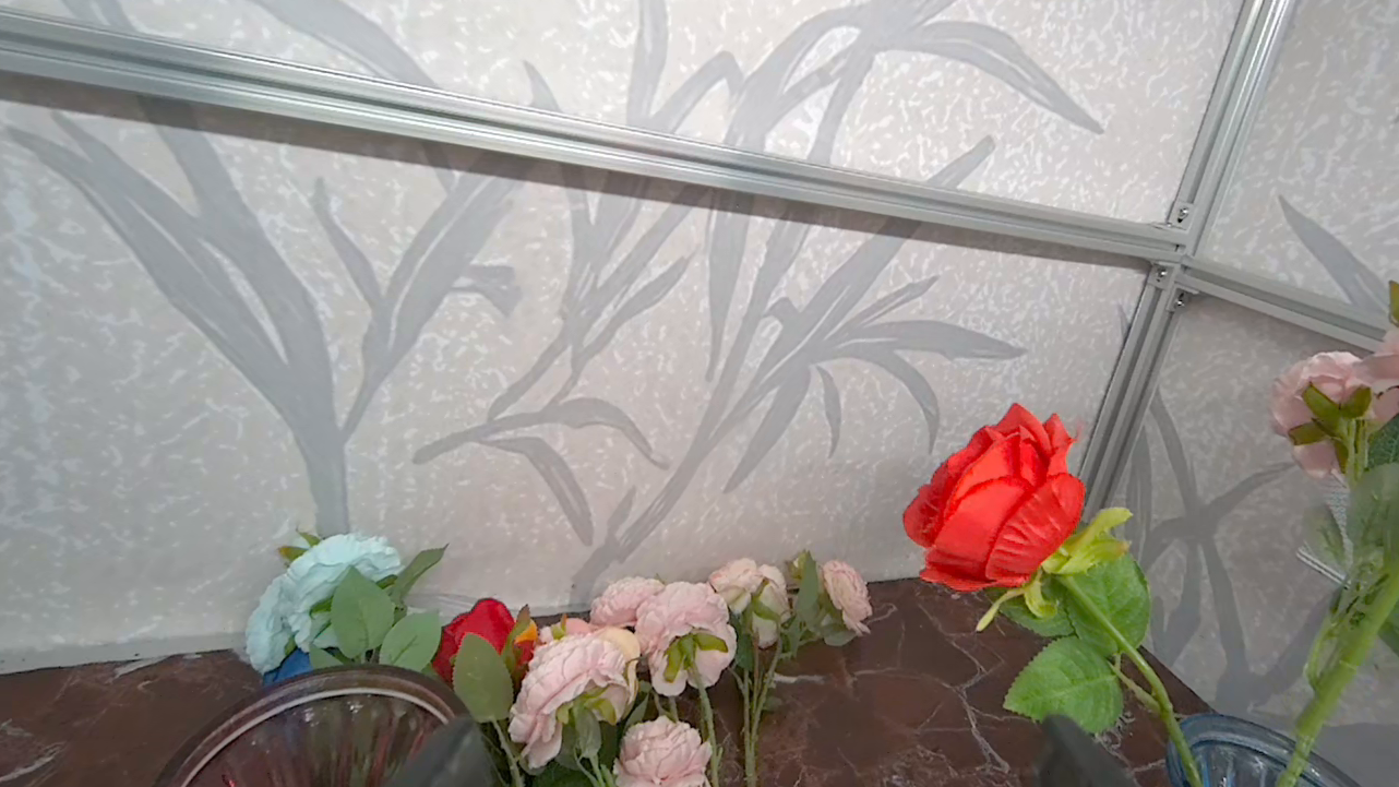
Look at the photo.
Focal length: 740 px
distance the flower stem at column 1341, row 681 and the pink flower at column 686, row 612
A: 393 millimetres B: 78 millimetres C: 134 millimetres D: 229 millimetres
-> A
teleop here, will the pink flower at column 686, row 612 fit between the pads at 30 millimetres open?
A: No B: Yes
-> A
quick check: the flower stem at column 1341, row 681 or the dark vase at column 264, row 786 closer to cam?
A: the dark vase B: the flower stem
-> A
